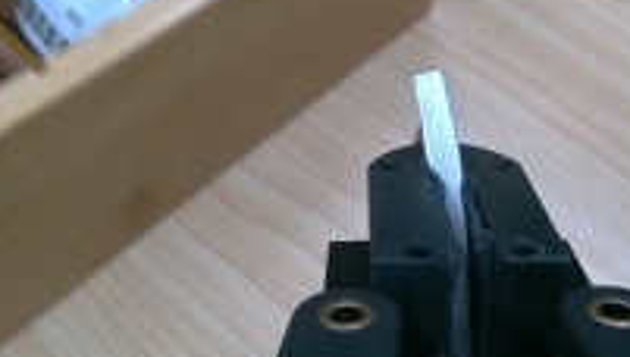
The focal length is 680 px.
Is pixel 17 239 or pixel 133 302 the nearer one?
pixel 17 239

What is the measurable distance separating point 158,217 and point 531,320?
0.575 feet

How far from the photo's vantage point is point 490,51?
268mm

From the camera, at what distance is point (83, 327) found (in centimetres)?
21.4

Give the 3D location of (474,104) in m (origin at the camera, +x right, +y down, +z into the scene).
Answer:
(0.061, -0.028, 0.255)

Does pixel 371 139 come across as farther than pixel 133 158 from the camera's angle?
Yes

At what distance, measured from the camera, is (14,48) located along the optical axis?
0.579 ft

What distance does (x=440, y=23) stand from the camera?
278mm

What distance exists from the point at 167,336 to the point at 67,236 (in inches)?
1.64

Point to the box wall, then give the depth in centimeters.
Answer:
(108, 155), 19.3 centimeters

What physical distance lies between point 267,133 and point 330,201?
0.035 metres

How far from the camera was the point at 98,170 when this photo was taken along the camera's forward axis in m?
0.195

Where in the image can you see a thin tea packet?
[434, 114]

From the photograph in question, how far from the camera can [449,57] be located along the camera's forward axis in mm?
267

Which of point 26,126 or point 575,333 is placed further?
point 26,126

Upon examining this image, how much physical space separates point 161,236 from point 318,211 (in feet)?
0.170

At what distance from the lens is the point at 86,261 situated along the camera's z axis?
21.6 centimetres

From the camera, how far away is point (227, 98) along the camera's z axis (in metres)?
0.217

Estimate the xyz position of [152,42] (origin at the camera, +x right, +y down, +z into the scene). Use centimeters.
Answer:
(-4.1, -3.5, 17.9)
